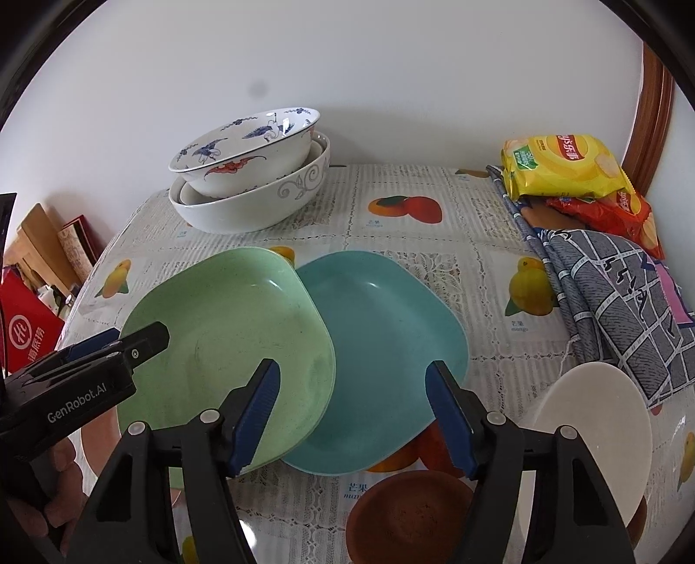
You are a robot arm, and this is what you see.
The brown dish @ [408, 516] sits 4.3 in from the camera.
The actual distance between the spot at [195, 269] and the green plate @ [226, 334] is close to 2.0 in.
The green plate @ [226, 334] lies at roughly 6.5 in from the camera.
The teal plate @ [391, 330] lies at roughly 7.5 in from the camera.
